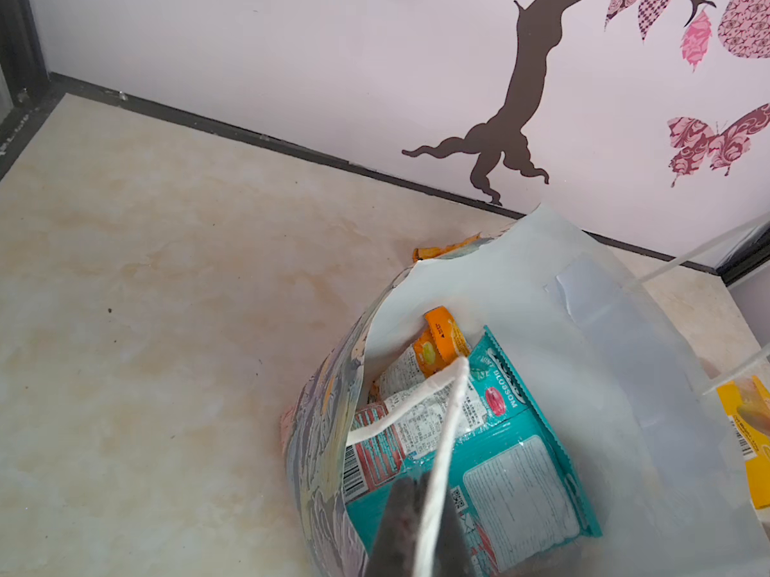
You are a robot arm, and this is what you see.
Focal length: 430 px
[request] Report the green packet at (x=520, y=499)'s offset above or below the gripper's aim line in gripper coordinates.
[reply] 0.155m down
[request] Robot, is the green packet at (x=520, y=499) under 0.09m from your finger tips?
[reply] no
